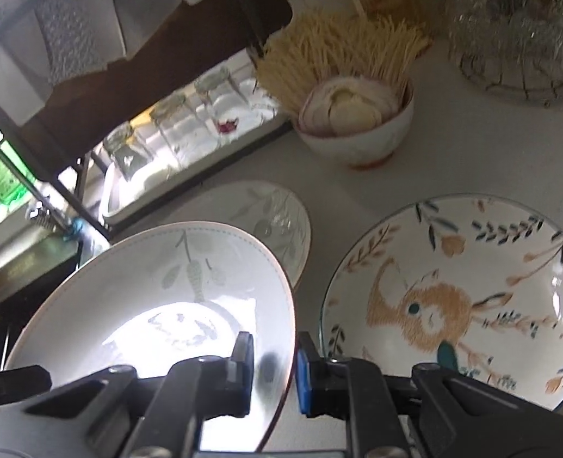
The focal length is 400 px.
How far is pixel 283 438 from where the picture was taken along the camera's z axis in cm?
25.0

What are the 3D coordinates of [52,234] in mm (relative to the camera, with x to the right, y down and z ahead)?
(-372, 7, 580)

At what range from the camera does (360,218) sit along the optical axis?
35.3 cm

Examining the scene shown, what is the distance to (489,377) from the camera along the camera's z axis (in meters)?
0.215

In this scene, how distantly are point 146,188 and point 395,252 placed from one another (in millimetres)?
341

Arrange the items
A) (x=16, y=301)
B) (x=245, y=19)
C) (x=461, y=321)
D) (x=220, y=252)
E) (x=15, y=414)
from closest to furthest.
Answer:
(x=15, y=414)
(x=220, y=252)
(x=461, y=321)
(x=245, y=19)
(x=16, y=301)

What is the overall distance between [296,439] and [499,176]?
272 mm

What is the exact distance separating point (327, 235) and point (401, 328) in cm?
11.9

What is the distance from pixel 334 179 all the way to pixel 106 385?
0.343 m

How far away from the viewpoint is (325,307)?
27.1 centimetres

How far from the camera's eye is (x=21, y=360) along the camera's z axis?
178mm

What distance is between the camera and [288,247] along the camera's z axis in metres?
0.348

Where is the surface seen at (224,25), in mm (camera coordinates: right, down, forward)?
(-66, -244, 438)

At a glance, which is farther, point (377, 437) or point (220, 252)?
point (220, 252)

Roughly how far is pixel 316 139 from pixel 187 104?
0.217 metres

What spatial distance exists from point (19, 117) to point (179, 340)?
0.343 meters

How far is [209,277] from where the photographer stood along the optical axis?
0.190m

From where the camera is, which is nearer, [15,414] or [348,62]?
[15,414]

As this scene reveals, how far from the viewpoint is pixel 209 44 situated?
1.482 feet

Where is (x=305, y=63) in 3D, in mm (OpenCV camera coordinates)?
(23, -156, 360)

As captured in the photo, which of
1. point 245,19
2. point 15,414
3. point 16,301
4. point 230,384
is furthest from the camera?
point 16,301

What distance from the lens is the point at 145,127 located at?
0.493m

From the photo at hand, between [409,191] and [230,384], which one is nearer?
[230,384]
